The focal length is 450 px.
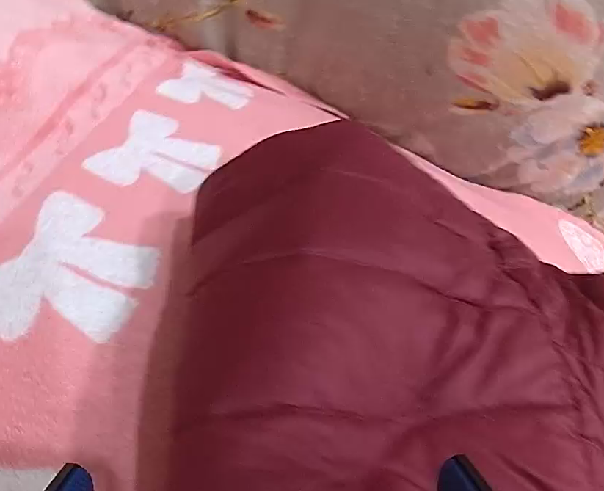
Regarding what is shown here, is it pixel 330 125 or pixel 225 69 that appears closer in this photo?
pixel 330 125

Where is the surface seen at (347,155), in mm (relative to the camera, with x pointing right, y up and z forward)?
(24, 48, 237)

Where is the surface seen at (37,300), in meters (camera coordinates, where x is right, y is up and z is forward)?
(-0.134, -0.023, 0.201)

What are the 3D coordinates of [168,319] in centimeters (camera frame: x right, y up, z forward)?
(-7.1, -3.8, 23.2)

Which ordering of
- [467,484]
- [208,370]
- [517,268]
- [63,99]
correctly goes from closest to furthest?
[467,484], [208,370], [517,268], [63,99]

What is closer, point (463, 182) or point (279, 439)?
point (279, 439)

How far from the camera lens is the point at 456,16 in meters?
0.422

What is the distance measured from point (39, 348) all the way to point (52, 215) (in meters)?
0.102

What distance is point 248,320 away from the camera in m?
0.158

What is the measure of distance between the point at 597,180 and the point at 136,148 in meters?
0.642

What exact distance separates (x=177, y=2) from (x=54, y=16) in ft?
0.491

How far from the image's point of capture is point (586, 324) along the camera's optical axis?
0.728 ft

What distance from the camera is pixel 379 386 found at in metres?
0.145

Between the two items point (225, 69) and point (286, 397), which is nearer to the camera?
point (286, 397)

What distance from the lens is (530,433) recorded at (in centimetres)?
15.5

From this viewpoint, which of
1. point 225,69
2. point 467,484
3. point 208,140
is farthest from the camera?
point 225,69

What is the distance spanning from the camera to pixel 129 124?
36.2cm

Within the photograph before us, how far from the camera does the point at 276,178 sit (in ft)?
0.750

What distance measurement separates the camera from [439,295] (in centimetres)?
18.1

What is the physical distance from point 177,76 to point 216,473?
42.4 cm

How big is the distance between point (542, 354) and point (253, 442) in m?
0.138

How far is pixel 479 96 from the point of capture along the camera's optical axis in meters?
0.493

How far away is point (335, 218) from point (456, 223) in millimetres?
71
